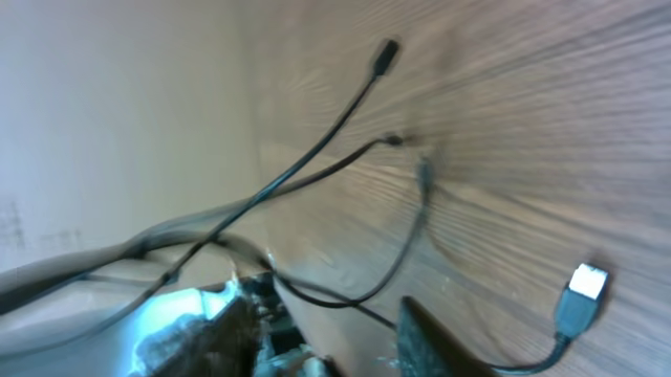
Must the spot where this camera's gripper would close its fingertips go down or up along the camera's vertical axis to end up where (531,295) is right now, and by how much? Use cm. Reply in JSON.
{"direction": "down", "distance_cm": 3.3}

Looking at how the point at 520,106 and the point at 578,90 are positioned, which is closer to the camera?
the point at 578,90

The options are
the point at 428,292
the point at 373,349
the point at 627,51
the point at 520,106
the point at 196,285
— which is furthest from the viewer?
the point at 196,285

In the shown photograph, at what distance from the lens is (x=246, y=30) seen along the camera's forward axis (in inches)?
32.38

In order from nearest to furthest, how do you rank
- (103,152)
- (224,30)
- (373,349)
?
(373,349) < (103,152) < (224,30)

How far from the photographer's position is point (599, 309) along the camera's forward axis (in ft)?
0.570

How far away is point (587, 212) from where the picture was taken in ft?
0.565

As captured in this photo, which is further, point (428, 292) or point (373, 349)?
point (373, 349)

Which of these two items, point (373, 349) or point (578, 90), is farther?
point (373, 349)

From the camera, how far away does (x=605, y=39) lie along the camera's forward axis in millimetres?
155

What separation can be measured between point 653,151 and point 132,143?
90.0 cm

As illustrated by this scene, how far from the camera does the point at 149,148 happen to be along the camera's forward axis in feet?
2.679

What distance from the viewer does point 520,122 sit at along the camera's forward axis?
0.199 meters

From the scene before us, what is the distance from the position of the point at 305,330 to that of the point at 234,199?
15.62 inches

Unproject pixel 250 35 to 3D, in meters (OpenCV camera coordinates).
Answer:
(-0.196, -0.361, 0.805)

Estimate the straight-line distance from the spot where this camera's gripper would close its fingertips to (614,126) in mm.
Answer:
158

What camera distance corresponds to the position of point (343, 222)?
458mm

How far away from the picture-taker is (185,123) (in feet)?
2.765

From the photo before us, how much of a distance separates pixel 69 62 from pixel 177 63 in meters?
0.215

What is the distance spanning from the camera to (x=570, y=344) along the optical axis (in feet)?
0.625

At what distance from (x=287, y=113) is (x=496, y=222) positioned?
458mm

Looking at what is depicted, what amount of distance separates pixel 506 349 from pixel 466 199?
4.19 inches

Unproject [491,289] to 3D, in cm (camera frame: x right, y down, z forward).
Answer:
(11.2, 7.2, 23.9)

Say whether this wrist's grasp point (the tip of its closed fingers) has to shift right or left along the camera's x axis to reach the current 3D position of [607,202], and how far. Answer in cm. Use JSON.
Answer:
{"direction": "right", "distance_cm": 13.4}

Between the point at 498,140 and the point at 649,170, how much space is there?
0.079m

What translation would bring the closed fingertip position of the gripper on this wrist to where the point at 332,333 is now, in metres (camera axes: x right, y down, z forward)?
(0.000, 0.207, 0.464)

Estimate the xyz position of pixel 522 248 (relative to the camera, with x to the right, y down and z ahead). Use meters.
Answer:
(0.118, 0.039, 0.211)
